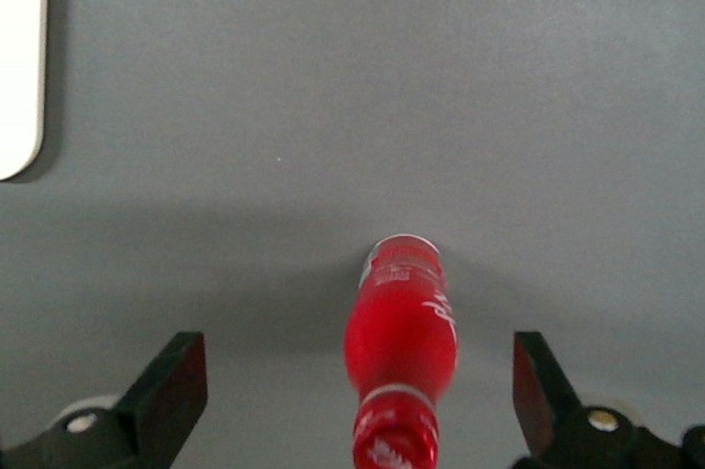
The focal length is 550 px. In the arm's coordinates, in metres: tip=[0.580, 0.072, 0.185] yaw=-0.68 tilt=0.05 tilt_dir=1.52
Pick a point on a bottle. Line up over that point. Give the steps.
Bottle: pixel (402, 338)
Where the gripper would land: (383, 213)
Error right in the image ≈ 0.013 m
Error up in the image ≈ -0.026 m
Image right, in the arm's axes = (cos(yaw), sin(yaw)) = (cos(-0.68), sin(-0.68)) = (0.778, -0.629)
Image up, in the arm's axes = (-sin(yaw), cos(yaw)) = (0.629, 0.778)
Move = error right × image right + error up × image up = 0.013 × (0.778, -0.629) + (-0.026) × (0.629, 0.778) = (-0.006, -0.028) m
New position = tip + move = (0.580, 0.072) + (-0.006, -0.028) = (0.574, 0.044) m
Distance to move = √((-0.006)² + (-0.028)²) = 0.029 m
Lined up before the move (within 0.02 m)? 0.029 ≥ 0.02, so no
